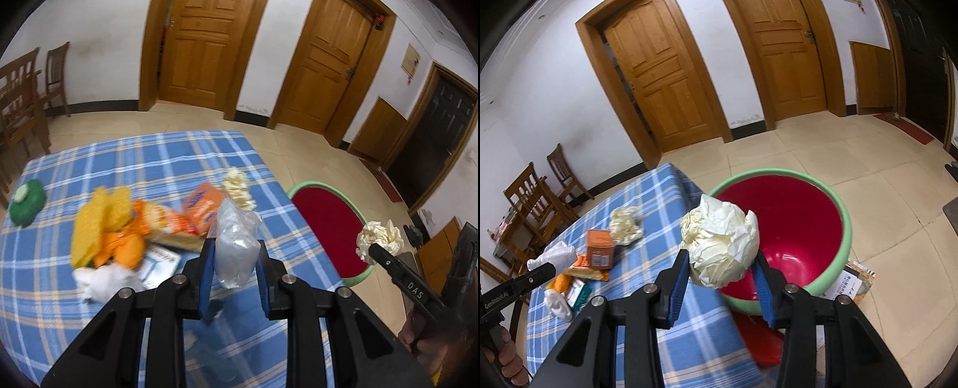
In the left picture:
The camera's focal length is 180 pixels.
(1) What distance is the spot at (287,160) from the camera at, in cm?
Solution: Its depth is about 146.3 cm.
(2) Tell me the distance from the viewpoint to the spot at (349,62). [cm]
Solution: It's about 137.1 cm away.
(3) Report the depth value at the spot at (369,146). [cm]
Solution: Maybe 195.4 cm.
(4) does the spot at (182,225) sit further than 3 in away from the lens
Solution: Yes.
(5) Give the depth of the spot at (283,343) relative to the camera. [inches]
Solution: 6.1 in from the camera.
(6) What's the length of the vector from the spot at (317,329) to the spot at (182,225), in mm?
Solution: It's about 171 mm.
